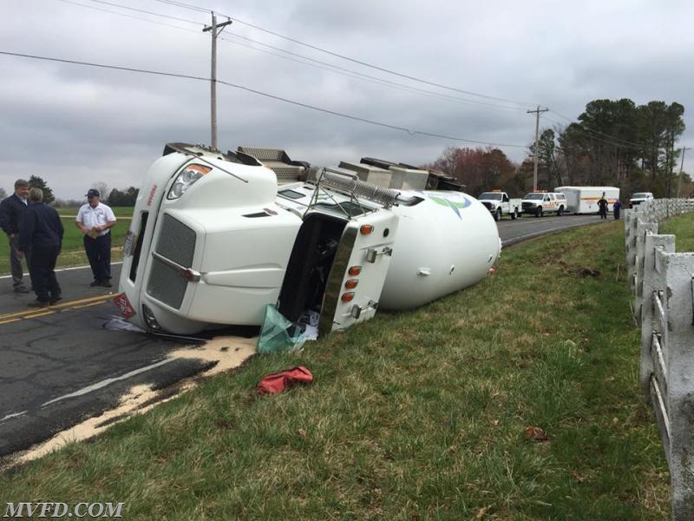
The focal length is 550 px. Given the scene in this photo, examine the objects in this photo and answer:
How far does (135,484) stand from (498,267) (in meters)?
10.1

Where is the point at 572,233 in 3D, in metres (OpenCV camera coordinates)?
(8.74, -1.06, 21.14)

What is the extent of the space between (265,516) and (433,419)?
1494 millimetres

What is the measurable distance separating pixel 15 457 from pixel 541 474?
3.27m

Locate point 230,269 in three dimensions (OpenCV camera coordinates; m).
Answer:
(-1.18, 0.09, 5.50)

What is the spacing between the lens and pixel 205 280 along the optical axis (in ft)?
17.7

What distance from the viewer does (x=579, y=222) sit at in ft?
103

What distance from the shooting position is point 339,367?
196 inches

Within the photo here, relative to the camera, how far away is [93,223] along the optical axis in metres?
9.57

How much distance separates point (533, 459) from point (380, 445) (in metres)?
0.93

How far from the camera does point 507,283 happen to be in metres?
9.52

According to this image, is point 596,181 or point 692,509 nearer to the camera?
point 692,509

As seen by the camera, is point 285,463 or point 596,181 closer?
point 285,463

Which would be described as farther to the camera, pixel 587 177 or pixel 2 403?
pixel 587 177

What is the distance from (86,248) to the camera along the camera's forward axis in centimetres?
977

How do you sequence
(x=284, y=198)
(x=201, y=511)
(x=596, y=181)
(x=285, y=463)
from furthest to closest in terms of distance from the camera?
(x=596, y=181) > (x=284, y=198) > (x=285, y=463) > (x=201, y=511)

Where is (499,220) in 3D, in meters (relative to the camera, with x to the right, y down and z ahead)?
(9.99, -2.65, 35.84)

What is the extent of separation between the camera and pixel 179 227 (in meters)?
5.50

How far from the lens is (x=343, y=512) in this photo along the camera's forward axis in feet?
9.23

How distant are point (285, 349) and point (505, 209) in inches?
1351

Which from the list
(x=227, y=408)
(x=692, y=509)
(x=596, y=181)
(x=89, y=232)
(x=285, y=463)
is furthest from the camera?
(x=596, y=181)

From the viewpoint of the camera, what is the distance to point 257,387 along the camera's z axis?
14.6 ft

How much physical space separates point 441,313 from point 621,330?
215 cm
